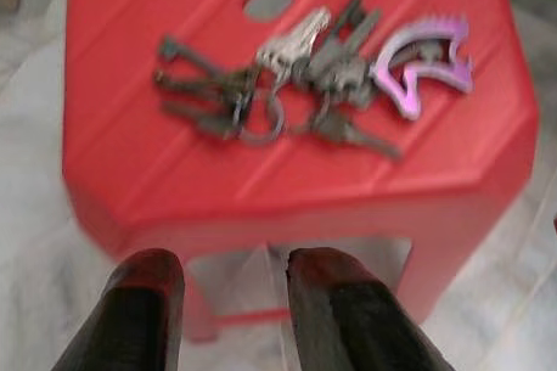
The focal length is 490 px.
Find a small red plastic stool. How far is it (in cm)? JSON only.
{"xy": [200, 195], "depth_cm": 28.1}
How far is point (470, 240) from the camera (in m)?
0.346
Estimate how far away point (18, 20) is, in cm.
91.1
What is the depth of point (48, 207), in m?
0.801
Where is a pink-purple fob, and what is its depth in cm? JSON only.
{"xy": [410, 93], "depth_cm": 26.8}
